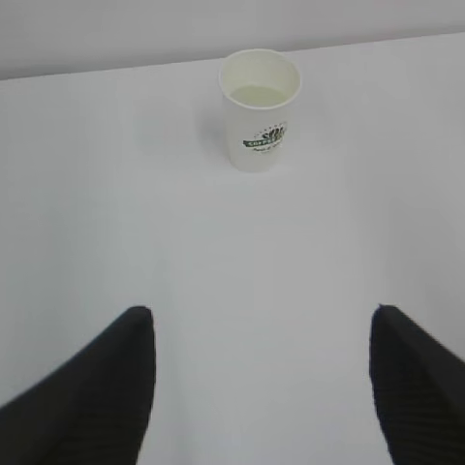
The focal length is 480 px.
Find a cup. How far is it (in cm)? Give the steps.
Position in the image: (259, 79)
Opposite edges: (260, 49), (260, 170)
Span in the image = 170 - 49 = 121 px
Physical span ~ 13.1 cm
Depth = focal length * physical span / span in the image = 480 * 13.1 / 121 = 52.0 cm
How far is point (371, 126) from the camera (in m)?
0.610
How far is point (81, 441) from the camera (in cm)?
7.9
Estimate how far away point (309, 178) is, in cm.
55.6
